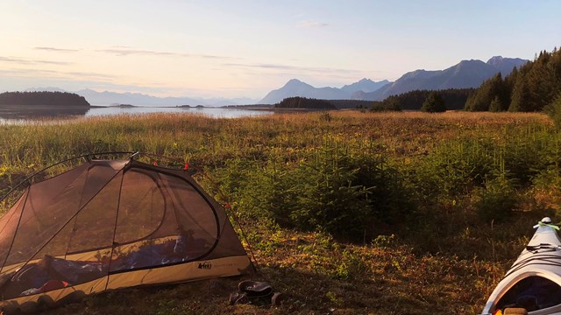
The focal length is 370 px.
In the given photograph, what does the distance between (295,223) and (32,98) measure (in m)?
81.4

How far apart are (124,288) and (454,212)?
20.4ft

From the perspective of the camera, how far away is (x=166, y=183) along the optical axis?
497 cm

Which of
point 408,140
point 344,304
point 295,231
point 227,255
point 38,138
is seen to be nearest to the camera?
point 344,304

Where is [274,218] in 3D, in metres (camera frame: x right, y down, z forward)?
(-0.11, 1.17, 7.19)

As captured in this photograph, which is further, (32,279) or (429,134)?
(429,134)

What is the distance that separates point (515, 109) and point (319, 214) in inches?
1730

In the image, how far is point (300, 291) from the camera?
4391mm

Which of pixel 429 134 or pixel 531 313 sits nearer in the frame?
pixel 531 313

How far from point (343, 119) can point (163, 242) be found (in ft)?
80.8

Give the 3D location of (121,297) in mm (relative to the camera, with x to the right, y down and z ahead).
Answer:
(-1852, 1628, 4355)

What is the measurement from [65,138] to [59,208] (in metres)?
11.6

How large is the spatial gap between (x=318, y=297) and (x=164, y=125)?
19.5 meters

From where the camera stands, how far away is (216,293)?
445 centimetres

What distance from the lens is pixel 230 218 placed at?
7402 mm

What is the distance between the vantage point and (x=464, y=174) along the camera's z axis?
858cm

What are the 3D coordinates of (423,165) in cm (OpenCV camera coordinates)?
(342, 20, 893)

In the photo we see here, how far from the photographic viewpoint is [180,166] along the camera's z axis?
11820 mm

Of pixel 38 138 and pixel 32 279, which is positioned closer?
pixel 32 279

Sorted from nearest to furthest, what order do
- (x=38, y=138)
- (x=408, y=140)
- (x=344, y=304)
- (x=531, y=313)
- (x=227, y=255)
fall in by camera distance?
(x=531, y=313) → (x=344, y=304) → (x=227, y=255) → (x=38, y=138) → (x=408, y=140)

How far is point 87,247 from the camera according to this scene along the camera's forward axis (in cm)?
459

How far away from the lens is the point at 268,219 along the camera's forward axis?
723cm

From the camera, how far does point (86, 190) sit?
462 cm
